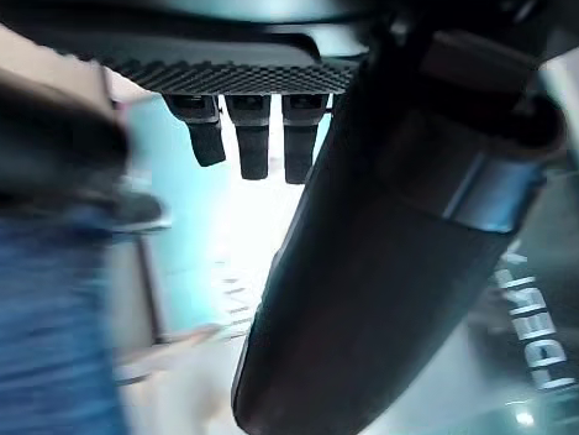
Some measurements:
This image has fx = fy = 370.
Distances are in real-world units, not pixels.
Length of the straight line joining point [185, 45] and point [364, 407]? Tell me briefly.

Going straight from point [185, 45] to point [364, 407] covers 9.6 centimeters.

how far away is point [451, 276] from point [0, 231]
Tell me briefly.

As the crow flies, point [0, 231] to point [451, 276] is 17.7 centimeters.

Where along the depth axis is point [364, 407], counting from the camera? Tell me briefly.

By my estimate, point [364, 407] is 10.0 centimeters from the camera.

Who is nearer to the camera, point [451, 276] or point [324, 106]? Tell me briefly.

Depth-wise, of point [451, 276] and point [324, 106], the nearer is point [451, 276].

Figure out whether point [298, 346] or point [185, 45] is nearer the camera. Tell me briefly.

Depth-wise, of point [185, 45] and point [298, 346], the nearer is point [185, 45].

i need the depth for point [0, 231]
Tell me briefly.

Point [0, 231] appears at a camera distance of 15.7 centimeters.

